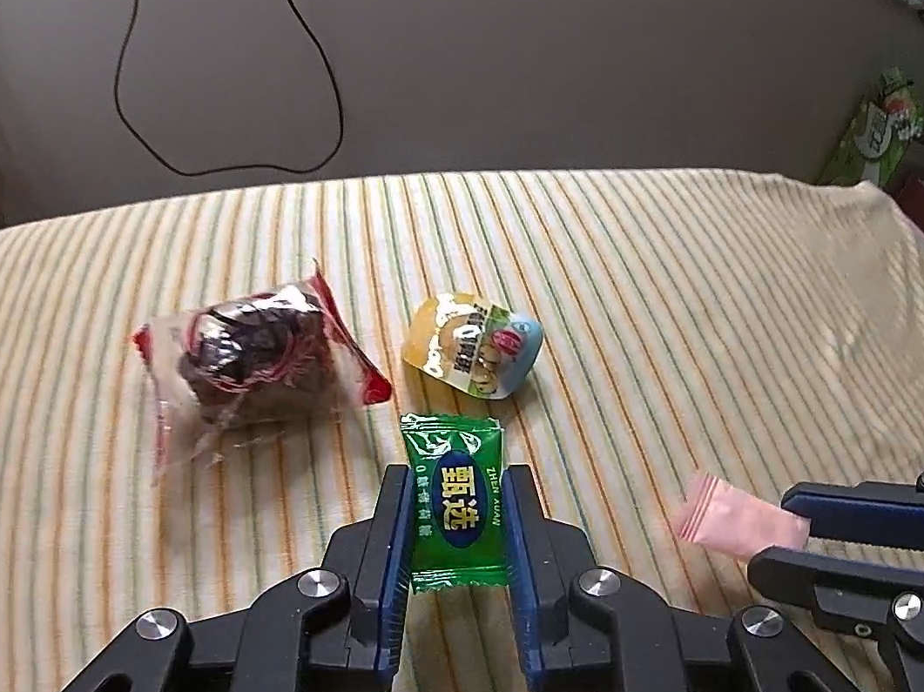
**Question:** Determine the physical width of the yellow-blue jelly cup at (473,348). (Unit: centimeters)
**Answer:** Roughly 4.2 centimeters.

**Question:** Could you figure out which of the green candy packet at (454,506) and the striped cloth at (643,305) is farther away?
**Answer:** The striped cloth lies farther out.

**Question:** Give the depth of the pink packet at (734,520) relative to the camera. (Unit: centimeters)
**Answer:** Depth: 13.2 centimeters.

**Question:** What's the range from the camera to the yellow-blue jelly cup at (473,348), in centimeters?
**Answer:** 16.5 centimeters, roughly.

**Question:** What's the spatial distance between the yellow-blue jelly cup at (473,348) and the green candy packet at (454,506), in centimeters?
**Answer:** Around 5.7 centimeters.

